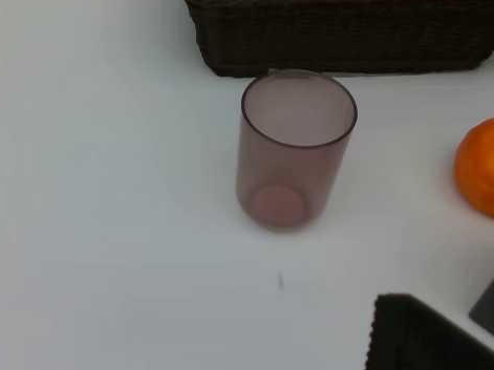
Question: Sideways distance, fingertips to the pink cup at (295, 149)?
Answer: 7.3 cm right

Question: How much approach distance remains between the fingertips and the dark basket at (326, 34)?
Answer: 38.9 cm

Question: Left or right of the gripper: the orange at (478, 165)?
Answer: right

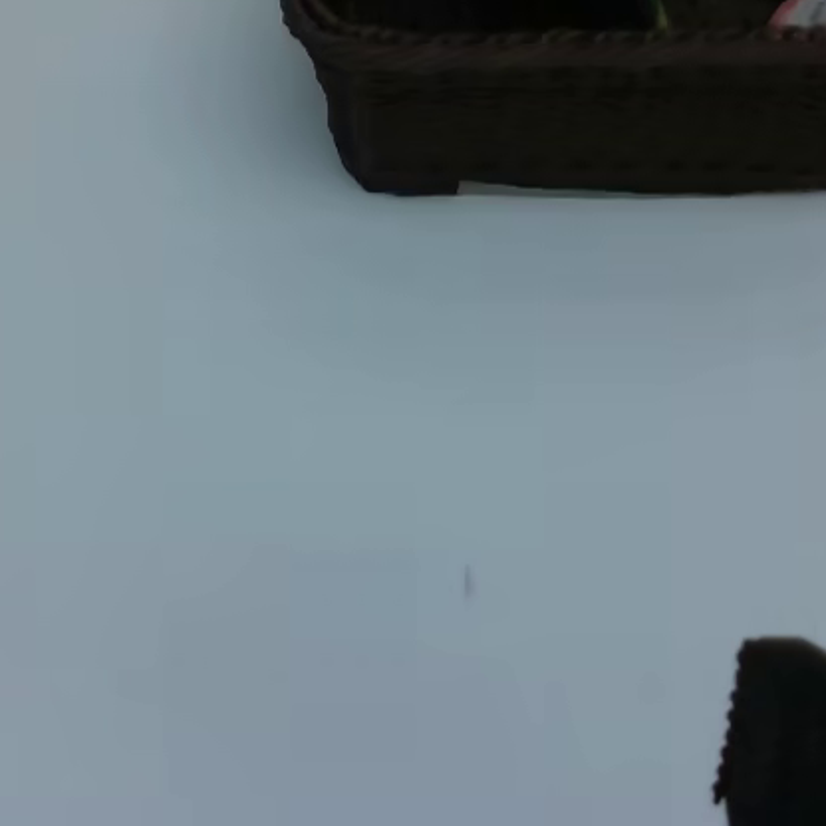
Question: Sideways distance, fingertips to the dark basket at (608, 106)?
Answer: 12.5 cm right

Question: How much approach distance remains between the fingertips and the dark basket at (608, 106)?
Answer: 39.9 cm

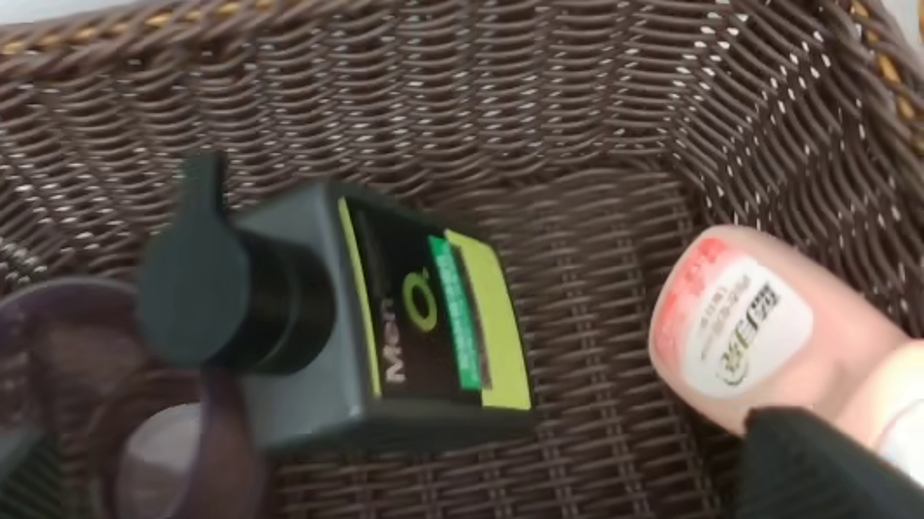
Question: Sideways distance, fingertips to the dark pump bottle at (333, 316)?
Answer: 1.3 cm left

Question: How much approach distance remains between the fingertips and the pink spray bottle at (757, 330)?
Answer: 13.7 cm

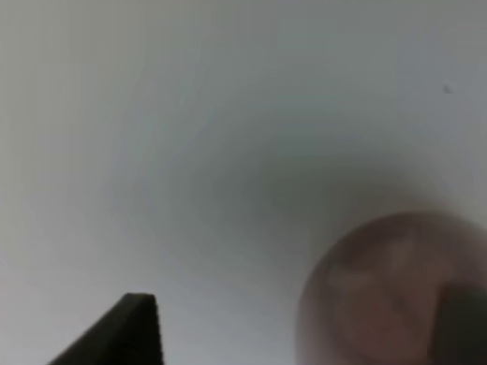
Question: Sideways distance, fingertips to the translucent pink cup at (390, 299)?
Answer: 2.8 cm right

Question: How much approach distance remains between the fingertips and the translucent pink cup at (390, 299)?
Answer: 3.3 cm

